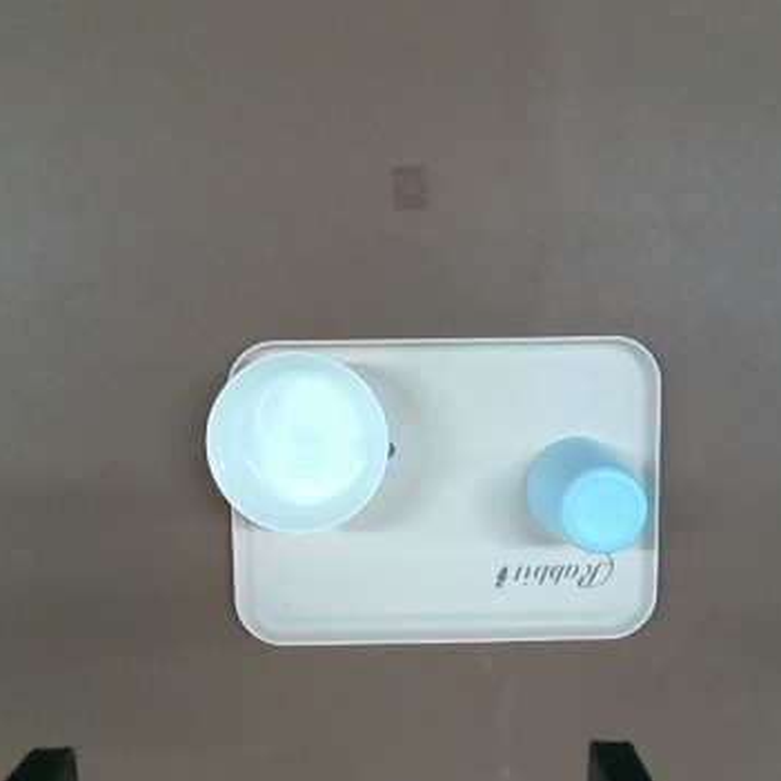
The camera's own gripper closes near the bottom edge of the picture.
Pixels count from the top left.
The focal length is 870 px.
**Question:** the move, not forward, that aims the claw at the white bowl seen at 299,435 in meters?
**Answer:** Left by 0.05 m, up by 0.02 m.

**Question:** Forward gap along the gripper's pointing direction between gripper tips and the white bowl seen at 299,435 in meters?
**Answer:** 0.44 m.

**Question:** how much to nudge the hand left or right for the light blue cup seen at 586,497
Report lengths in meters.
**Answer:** Right by 0.13 m.

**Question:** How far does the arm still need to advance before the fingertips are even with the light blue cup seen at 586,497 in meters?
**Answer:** 0.36 m.

